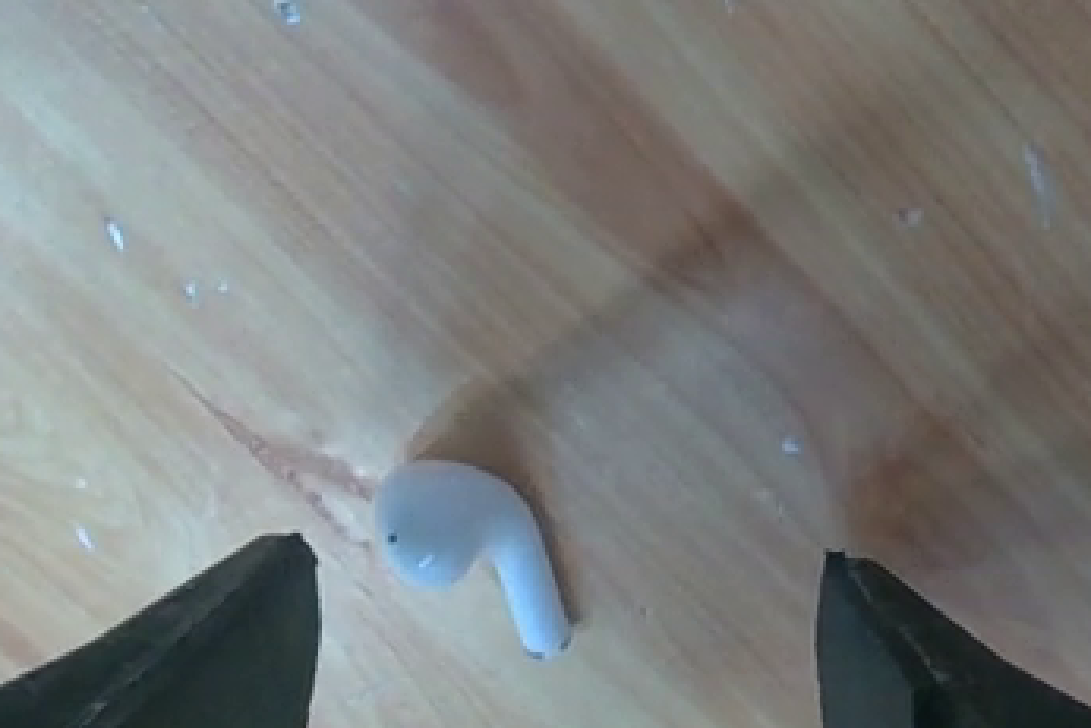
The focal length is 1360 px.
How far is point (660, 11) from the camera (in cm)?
12.4
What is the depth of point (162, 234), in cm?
15.7
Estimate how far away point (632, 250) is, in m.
0.139
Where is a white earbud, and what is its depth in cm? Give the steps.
Location: (455, 512)
Edge pixels: (380, 486), (556, 590)
Size in the image = sqrt((556 - 380)^2 + (590 - 486)^2) = 204 px
Physical size ≈ 2.5 cm
Depth = focal length * physical size / size in the image = 1360 * 2.5 / 204 = 16.7 cm
